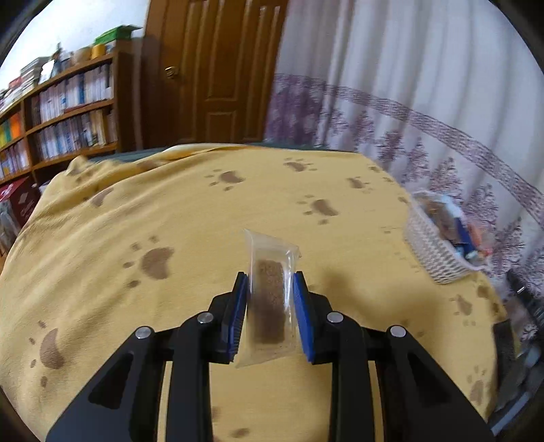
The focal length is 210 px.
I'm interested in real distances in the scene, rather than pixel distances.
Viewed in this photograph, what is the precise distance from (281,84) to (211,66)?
45.3 centimetres

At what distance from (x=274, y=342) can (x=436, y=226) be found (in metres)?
0.237

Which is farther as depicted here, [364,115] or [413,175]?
[364,115]

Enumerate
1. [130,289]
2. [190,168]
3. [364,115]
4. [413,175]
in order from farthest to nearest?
[364,115] → [413,175] → [190,168] → [130,289]

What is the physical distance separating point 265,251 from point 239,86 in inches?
49.17

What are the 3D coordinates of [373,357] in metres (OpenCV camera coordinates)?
(0.043, 0.055, 0.065)

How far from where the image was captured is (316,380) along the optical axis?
135 mm

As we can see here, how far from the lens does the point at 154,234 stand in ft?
0.739

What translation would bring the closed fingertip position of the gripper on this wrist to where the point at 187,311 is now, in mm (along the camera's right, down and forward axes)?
(-74, 44, 37)

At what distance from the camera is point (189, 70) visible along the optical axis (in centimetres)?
89.3

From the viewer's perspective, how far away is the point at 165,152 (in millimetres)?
359

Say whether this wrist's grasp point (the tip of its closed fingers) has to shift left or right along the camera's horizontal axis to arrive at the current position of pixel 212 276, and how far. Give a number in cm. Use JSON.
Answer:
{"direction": "left", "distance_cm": 5.8}

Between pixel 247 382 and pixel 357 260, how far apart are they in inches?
7.50

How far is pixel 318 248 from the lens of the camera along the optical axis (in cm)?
25.3

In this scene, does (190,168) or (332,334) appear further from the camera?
(190,168)

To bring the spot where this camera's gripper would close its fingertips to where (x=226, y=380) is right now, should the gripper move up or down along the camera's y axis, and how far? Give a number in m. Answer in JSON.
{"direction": "down", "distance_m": 0.088}

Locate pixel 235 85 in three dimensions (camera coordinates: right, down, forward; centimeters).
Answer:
(-20.6, -82.6, 103.3)

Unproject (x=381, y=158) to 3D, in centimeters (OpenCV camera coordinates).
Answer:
(34.4, -20.3, 55.6)

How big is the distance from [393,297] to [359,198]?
208 mm

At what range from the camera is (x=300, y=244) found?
10.05 inches

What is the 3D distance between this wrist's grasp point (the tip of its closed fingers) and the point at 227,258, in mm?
102

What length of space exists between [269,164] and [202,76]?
987 mm

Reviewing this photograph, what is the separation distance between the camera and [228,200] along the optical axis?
30.0 cm

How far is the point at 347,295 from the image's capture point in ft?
0.677

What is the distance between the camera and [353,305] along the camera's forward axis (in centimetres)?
19.8

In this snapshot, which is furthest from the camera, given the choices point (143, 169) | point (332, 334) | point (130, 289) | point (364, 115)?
point (364, 115)

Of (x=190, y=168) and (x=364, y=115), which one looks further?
(x=364, y=115)
